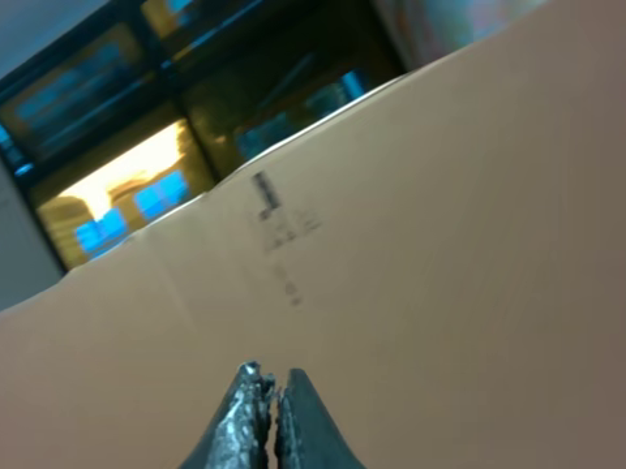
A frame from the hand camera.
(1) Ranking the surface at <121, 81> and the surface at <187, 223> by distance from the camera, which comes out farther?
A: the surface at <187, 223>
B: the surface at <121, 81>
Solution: B
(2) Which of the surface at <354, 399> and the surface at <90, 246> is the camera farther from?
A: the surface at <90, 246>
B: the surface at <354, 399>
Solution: A
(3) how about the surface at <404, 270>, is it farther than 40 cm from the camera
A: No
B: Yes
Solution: B
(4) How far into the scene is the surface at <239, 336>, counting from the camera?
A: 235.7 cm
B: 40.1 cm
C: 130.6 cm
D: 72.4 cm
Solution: D
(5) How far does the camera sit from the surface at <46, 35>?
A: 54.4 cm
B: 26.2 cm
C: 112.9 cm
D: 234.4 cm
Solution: D
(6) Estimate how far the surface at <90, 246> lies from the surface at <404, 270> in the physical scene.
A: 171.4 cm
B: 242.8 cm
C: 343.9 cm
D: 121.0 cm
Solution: B
